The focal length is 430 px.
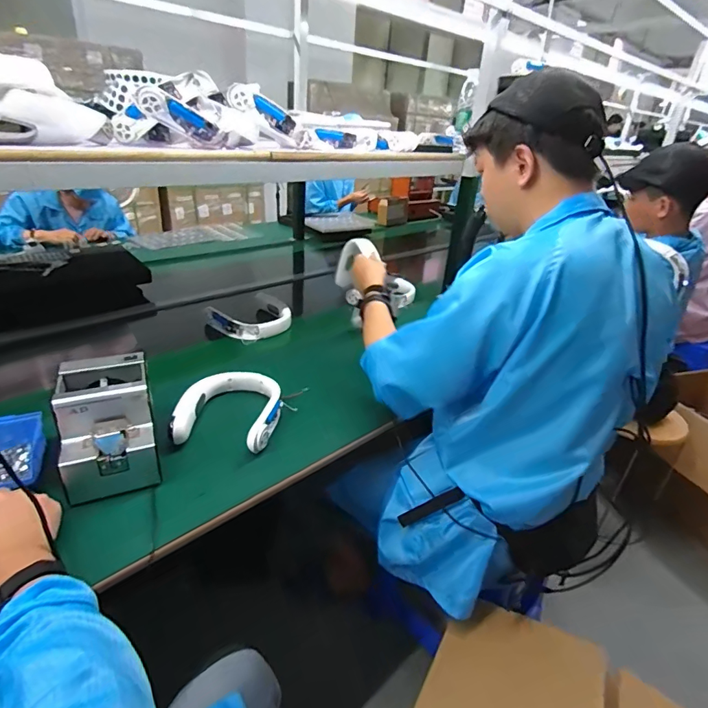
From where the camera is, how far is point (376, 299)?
0.96m

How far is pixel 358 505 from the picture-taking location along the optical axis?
103.9cm

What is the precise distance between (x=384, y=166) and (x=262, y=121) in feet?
1.11

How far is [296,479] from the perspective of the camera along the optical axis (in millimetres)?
722

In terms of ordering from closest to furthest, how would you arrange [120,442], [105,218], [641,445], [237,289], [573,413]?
1. [120,442]
2. [573,413]
3. [237,289]
4. [641,445]
5. [105,218]

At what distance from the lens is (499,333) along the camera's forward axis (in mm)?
654

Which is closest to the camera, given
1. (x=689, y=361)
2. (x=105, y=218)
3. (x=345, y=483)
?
(x=345, y=483)

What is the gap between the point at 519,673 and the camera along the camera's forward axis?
0.82 meters

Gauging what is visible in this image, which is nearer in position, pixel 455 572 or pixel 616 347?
pixel 616 347

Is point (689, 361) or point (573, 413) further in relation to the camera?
point (689, 361)

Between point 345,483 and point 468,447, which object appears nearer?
point 468,447

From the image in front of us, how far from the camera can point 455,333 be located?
67.6 centimetres

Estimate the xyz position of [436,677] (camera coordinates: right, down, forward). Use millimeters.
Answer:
(180, 704, 952)

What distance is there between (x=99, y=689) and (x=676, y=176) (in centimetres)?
156.6

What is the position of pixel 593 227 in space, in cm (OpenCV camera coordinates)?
(38.1, -20.2, 68.1)

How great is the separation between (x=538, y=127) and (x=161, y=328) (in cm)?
123.1

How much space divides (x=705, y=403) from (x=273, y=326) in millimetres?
1961

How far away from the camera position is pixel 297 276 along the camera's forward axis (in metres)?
1.67

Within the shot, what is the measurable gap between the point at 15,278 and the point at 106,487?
38.27 inches

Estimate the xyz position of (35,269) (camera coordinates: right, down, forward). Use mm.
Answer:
(-954, -255, 1262)

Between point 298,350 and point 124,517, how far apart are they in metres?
0.61

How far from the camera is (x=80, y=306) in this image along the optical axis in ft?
4.41

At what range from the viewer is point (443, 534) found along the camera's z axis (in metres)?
0.85
